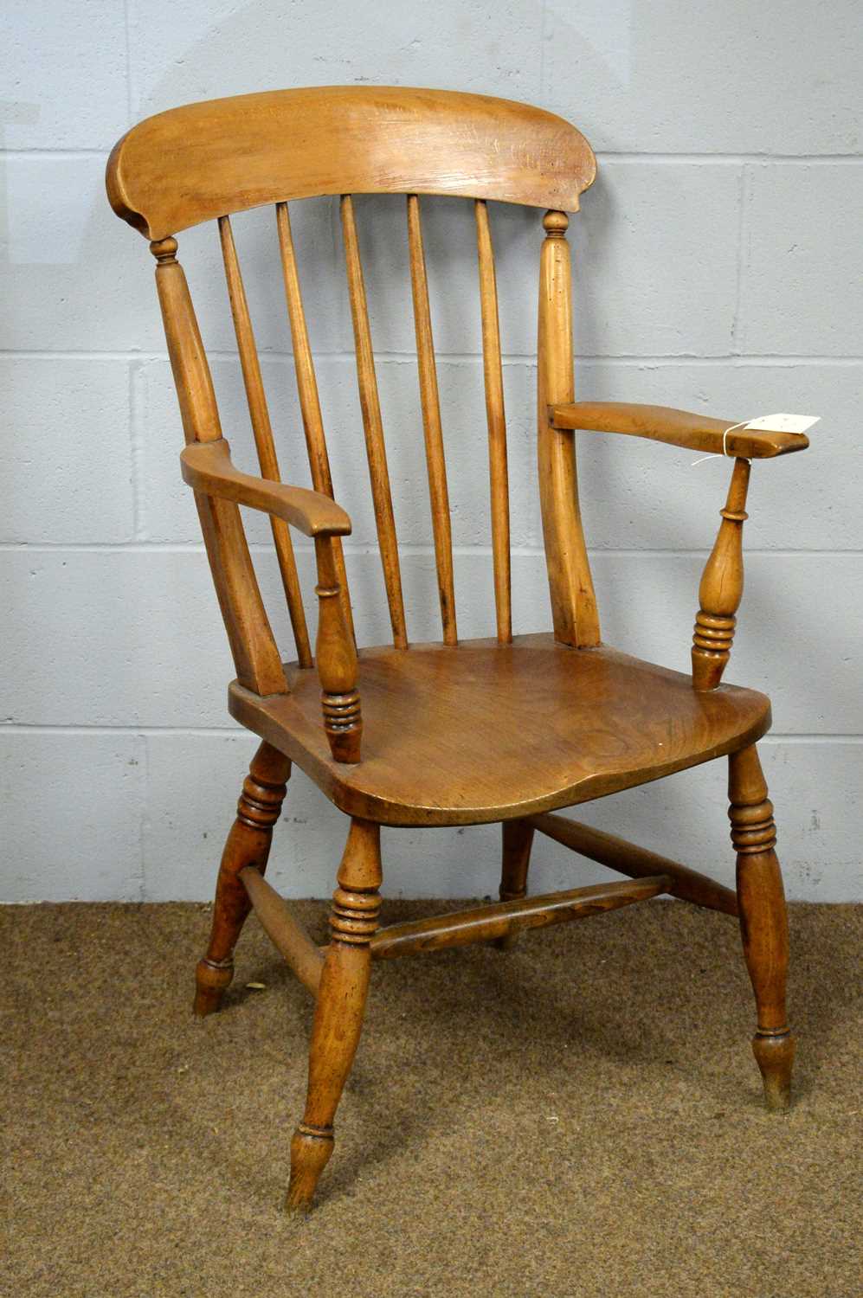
Measured from the camera, point (685, 973) is 2.26 metres away.
Along the camera's viewing axis, the curved top rail is 2.05 metres out.
The distance between the lens and the windsor style armchair at (450, 685) is 1.99 metres.
